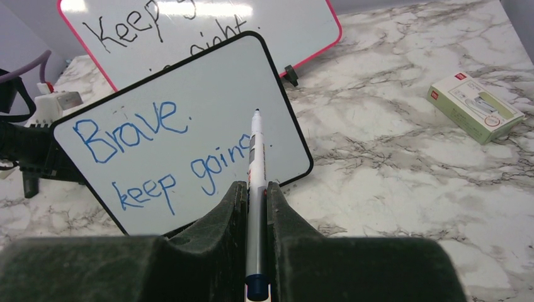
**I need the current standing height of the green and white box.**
1.4 inches

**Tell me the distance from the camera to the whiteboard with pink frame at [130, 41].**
18.5 inches

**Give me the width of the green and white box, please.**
2.4 inches

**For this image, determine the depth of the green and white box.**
14.5 inches

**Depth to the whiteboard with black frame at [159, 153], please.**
14.4 inches

